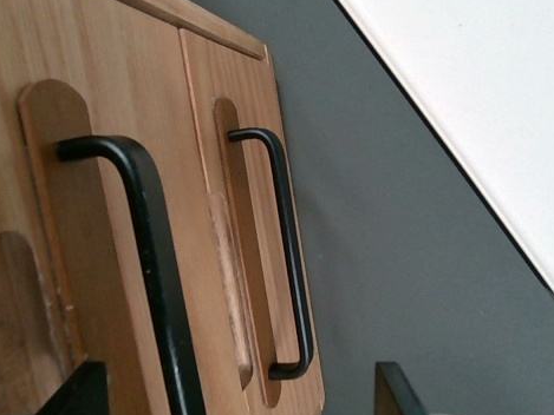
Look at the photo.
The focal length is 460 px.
From the viewpoint of this photo, pixel <324, 409> is 449 millimetres away.
From where the picture was taken, pixel <510, 241> is about 373 millimetres away.
In camera coordinates, pixel <70, 32> has a depth of 168 millimetres.
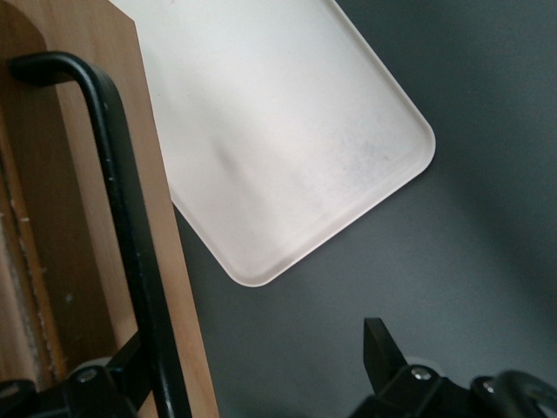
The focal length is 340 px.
From the viewpoint of this photo, pixel <479, 234> is 359 millimetres away.
From where the picture was taken, pixel <259, 273> is about 394 millimetres away.
In camera coordinates, pixel <344, 328> has a depth of 389 millimetres.
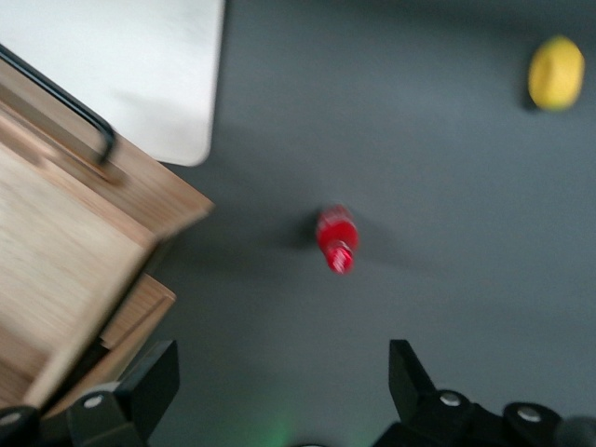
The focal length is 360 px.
From the viewpoint of this photo, pixel <531, 49> is 486 millimetres away.
From where the picture was taken, pixel <404, 306> is about 595 millimetres away.
In camera coordinates, pixel <416, 268> has a depth of 577 millimetres.
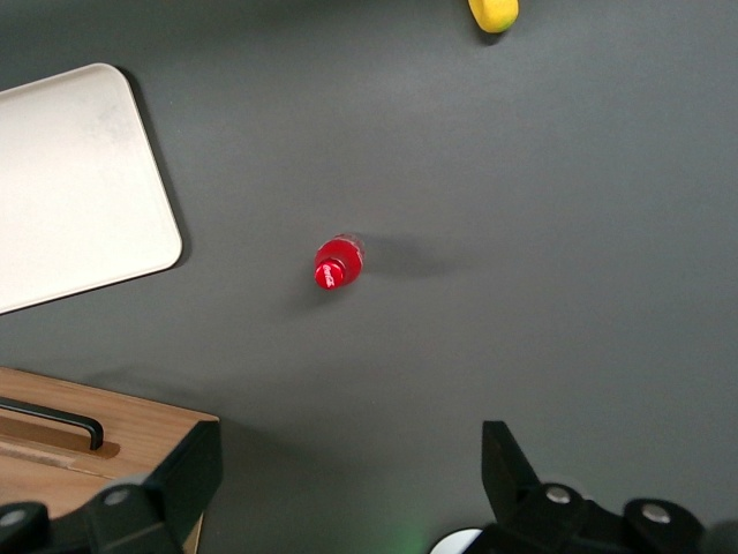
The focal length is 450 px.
From the viewpoint of this photo, pixel <415, 427> is 640 millimetres away.
From where the picture was taken, pixel <374, 105> is about 565 millimetres away.
In camera coordinates, pixel <45, 158> has a depth of 586 millimetres.
